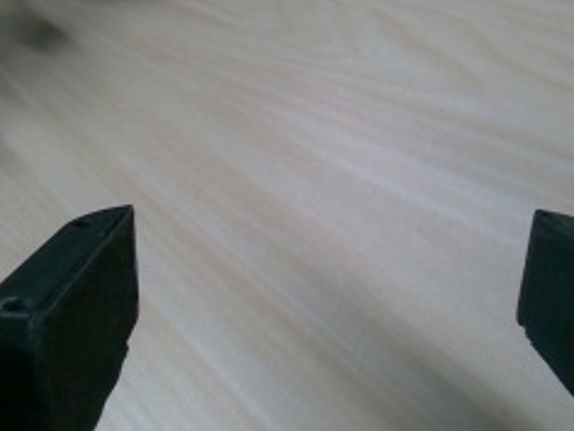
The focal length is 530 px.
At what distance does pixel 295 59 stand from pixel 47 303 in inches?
7.03

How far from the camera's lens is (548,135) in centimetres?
16.4

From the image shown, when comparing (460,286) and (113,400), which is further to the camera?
(113,400)

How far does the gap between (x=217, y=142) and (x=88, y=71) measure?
11.1cm

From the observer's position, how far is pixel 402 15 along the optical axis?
21.2cm

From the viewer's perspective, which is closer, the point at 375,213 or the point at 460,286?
the point at 460,286

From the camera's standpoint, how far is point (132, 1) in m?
0.299

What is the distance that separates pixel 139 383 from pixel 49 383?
0.380 ft

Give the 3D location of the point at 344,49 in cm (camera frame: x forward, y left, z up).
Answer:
(21.5, -2.3, 6.8)

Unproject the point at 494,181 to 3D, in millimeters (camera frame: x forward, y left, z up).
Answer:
(163, -64, 11)

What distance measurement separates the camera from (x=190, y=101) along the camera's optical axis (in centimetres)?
23.5

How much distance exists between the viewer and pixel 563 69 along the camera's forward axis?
173mm

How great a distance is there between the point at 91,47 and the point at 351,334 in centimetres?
22.6

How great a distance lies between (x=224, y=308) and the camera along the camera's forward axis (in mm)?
176

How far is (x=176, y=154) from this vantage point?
221 millimetres

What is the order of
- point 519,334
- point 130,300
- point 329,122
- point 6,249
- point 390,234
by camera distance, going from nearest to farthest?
point 130,300 < point 519,334 < point 390,234 < point 329,122 < point 6,249

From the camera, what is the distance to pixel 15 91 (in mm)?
298

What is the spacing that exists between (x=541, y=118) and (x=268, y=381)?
11.8 cm

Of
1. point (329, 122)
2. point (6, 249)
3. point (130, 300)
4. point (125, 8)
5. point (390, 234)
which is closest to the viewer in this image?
point (130, 300)

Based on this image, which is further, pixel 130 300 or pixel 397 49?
pixel 397 49

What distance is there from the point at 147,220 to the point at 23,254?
0.062 meters

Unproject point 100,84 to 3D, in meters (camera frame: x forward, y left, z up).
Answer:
(0.268, 0.096, 0.068)

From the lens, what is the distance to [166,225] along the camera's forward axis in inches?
8.02
